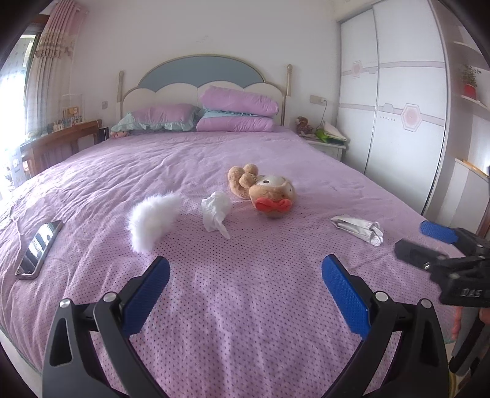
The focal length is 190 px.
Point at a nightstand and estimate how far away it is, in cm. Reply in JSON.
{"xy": [326, 147], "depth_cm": 162.5}
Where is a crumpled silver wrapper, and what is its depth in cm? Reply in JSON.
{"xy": [358, 228], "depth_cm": 24.1}
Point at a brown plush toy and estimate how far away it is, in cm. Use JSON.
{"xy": [263, 191], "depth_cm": 29.4}
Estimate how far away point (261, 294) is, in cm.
16.9
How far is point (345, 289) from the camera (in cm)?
7.7
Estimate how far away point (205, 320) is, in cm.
14.2
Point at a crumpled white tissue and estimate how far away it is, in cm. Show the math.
Pixel: (215, 211)
Edges: (214, 231), (217, 191)
Size in pixels = √((217 - 214)² + (231 - 191)²) = 40 px
True size ≈ 5.7 cm
Distance = focal length · true size / size in pixels = 190 · 5.7 / 40 = 27.1 cm
